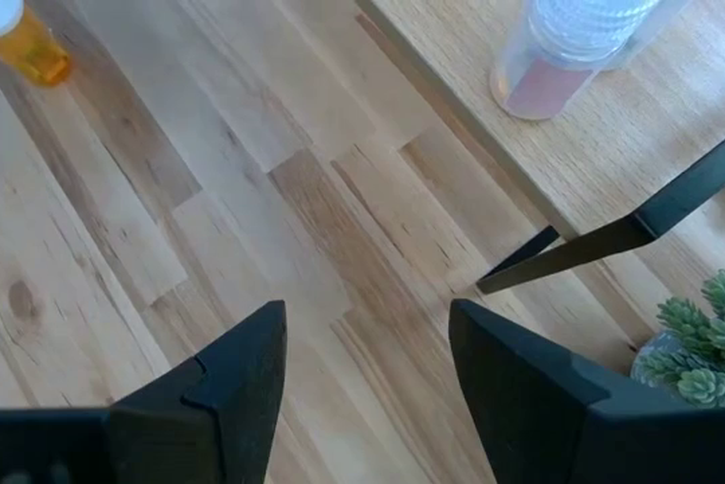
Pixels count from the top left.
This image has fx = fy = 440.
If you're looking at the small medicine bottle located at <568, 39> in the image and want to look at the orange bottle located at <0, 24> next, which way do you shift your gaze, right or left?
Answer:
Left
If we keep only the pixel columns to the right of the orange bottle located at <0, 24>'s center, is the small medicine bottle located at <568, 39>'s center kept?
Answer:
Yes
Suppose a leash fixed at the camera lets a toy go as far as the small medicine bottle located at <568, 39> at most. Could the toy get to the orange bottle located at <0, 24>?
Answer:
No
